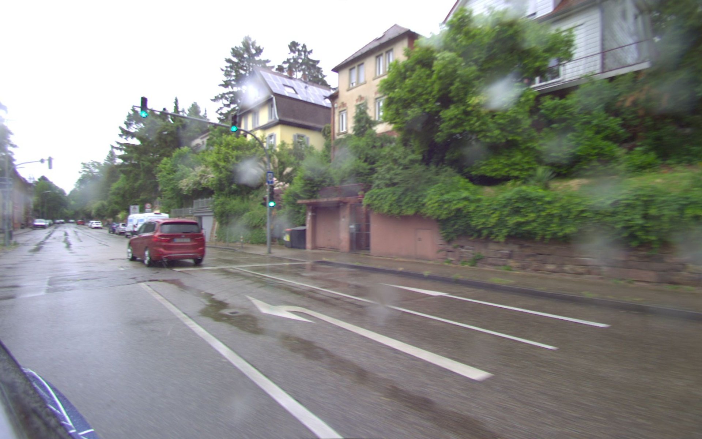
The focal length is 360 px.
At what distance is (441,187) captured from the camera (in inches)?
481

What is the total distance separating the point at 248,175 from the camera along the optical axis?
2804 centimetres

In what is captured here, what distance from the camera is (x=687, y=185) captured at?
9.01 m

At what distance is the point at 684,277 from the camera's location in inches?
300

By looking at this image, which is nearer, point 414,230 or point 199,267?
point 199,267

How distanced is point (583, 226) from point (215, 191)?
25954 mm

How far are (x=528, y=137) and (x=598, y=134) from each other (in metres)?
2.19

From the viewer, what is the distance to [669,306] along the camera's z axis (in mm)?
7822

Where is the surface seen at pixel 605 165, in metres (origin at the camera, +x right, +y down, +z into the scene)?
(8.66, -1.71, 12.15)

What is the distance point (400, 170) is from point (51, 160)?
2539 centimetres

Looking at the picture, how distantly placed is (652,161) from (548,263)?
16.7ft

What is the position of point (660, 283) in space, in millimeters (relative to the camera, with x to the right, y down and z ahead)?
(6867, 1383, 7955)

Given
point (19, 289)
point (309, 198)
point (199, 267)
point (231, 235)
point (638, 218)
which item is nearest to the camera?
point (638, 218)

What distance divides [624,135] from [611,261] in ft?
19.9

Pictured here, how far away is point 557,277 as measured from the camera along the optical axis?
30.6ft

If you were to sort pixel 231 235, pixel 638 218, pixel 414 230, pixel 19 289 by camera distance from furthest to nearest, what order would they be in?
pixel 231 235 > pixel 414 230 > pixel 19 289 > pixel 638 218

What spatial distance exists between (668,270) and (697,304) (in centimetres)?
80

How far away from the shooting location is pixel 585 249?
904 centimetres

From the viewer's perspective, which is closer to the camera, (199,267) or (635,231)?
(635,231)

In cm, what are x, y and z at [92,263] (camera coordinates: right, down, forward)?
(-958, 167, 1382)

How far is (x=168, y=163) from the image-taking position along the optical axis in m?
40.8

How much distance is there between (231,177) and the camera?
91.4 feet
